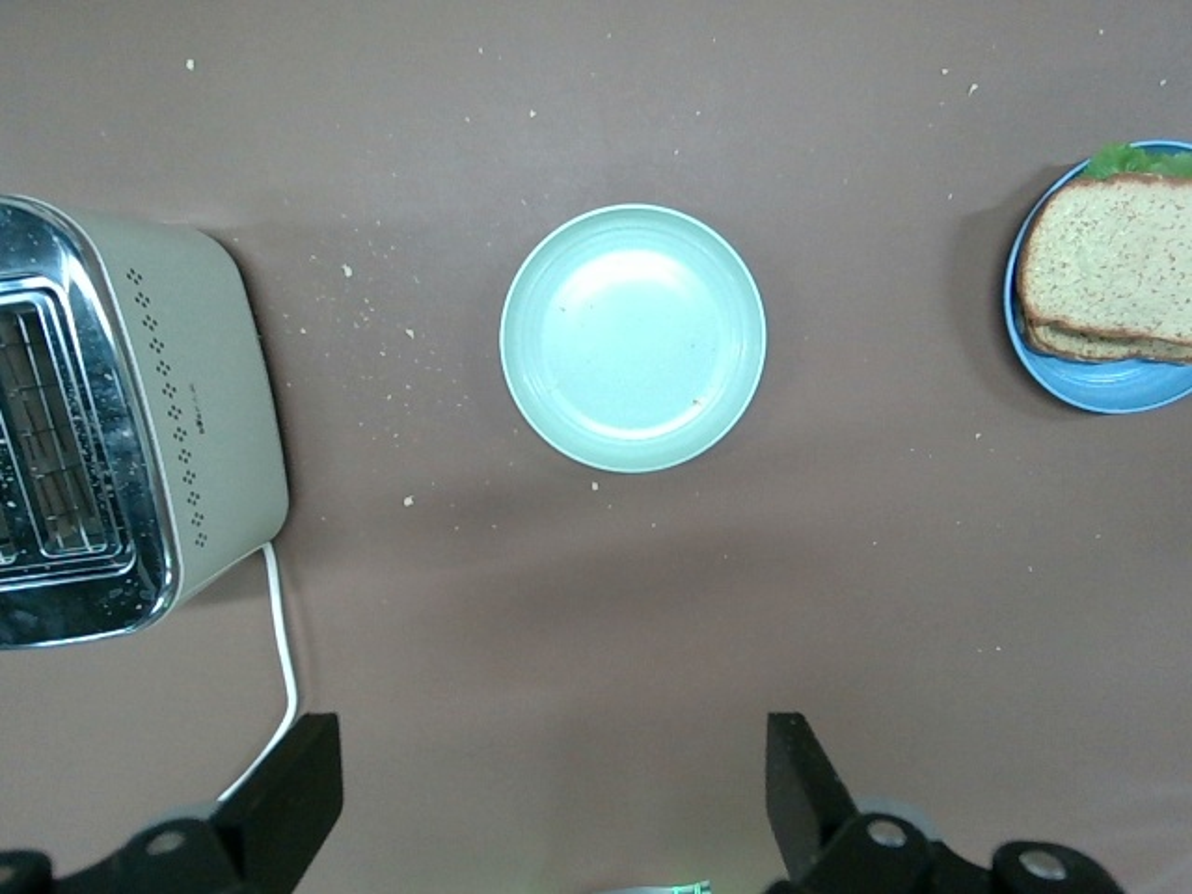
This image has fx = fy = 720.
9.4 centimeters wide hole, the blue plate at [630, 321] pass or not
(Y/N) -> N
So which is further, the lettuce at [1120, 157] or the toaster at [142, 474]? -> the lettuce
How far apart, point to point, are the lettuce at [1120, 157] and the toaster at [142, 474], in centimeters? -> roughly 67.9 centimeters
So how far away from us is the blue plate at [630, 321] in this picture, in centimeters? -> roughly 55.5 centimeters
